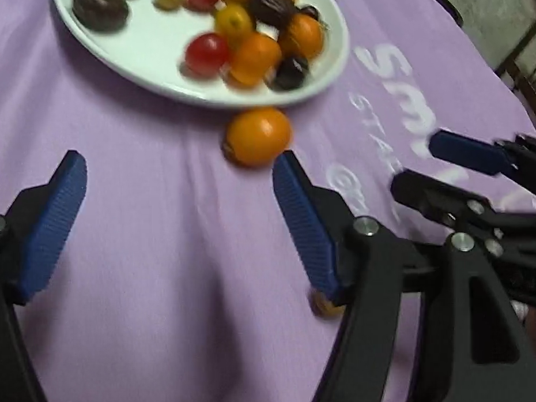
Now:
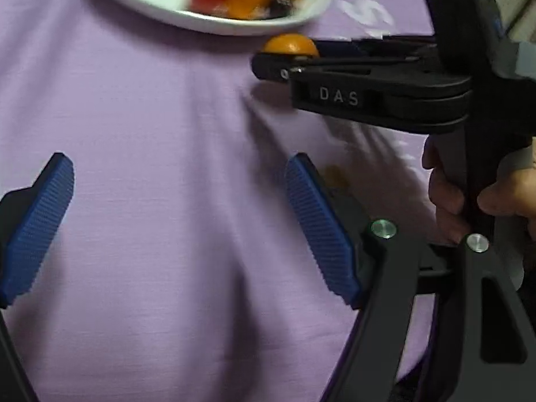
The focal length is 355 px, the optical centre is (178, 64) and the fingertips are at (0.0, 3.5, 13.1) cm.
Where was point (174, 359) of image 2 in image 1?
out of view
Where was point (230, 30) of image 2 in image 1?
[232, 106]
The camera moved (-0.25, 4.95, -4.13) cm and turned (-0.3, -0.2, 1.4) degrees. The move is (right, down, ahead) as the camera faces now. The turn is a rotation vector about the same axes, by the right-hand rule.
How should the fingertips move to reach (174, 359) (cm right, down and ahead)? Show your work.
Match in image 1: out of view, so can't triangulate
Depth ≈ 11.7 cm
Right of the camera ≈ -0.2 cm
Down from the camera ≈ 13.1 cm
Offset = (right, down, depth) − fingertips = (-0.2, 13.1, 11.7) − (0.0, 3.5, 13.1) = (-0.2, 9.6, -1.4) cm
If I closed now, would that point be between the fingertips? no
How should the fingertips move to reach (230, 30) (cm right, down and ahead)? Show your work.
Match in image 1: (232, 106)
Lens distortion: small
Corrected for the turn = (232, 106) rotated by (0.3, 0.2, -1.4) degrees = (234, 103)
Disparity in y = 103 − 30 = 73 px
Pixels from centre = 103 − 64 = 39 px
Depth = (focal length × move down − pixels from centre × move ahead) / disparity = (355 × 4.95 − 39 × (-4.13)) / 73 = (1757.25 − (-161.07)) / 73 = 1918.32 / 73 = 26.3 cm
Right of the camera = (x − centre x) × depth / focal length = (230 − 178) × 26.3 / 355 = 3.9 cm
Down from the camera = (y − centre y) × depth / focal length = (30 − 64) × 26.3 / 355 = -2.5 cm
Offset = (right, down, depth) − fingertips = (3.9, -2.5, 26.3) − (0.0, 3.5, 13.1) = (3.9, -6.0, 13.2) cm
If I closed now, would that point be between the fingertips? no
